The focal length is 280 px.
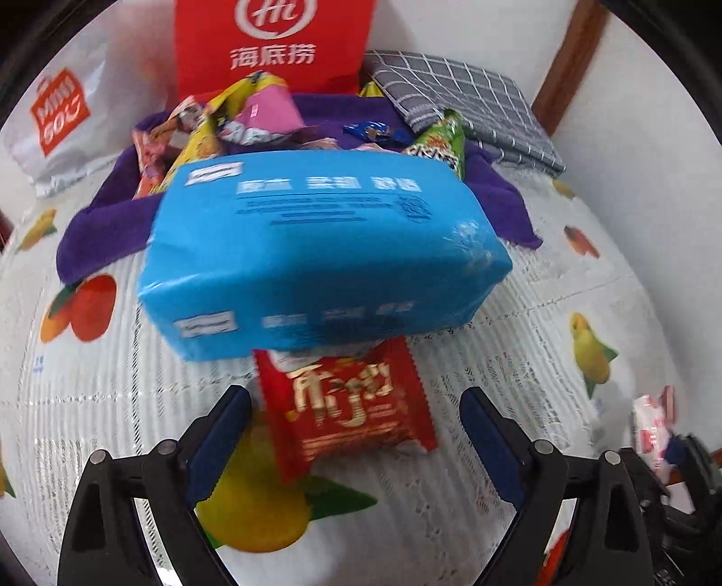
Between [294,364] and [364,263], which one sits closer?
[364,263]

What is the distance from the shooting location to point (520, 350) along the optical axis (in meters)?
0.151

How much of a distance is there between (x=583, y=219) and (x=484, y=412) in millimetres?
396

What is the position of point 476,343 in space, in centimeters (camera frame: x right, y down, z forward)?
(6.9, 1.7, 14.8)

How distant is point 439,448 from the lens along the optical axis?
114 millimetres

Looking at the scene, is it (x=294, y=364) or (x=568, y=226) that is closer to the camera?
(x=294, y=364)

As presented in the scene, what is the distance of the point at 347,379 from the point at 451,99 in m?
0.378

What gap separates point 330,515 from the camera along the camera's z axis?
0.300 ft

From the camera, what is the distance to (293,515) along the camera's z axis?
89mm

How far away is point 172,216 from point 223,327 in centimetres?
4.9

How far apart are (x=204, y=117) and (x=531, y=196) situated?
354mm

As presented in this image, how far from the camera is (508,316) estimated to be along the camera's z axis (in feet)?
0.536

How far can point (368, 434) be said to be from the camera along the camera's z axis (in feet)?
0.312

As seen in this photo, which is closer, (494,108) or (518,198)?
(518,198)

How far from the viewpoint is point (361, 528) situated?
8.9cm

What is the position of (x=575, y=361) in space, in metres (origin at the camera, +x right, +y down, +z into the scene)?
(0.159, 0.035, 0.154)

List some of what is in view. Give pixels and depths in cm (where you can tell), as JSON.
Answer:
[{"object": "red bag", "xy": [275, 45]}, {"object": "blue tissue pack", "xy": [316, 253], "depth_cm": 8.8}, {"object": "red packet", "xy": [357, 410], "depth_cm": 9.8}, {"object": "table", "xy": [542, 325], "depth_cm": 16.5}, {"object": "purple cloth", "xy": [104, 226]}]

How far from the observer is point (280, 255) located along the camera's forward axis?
0.085m
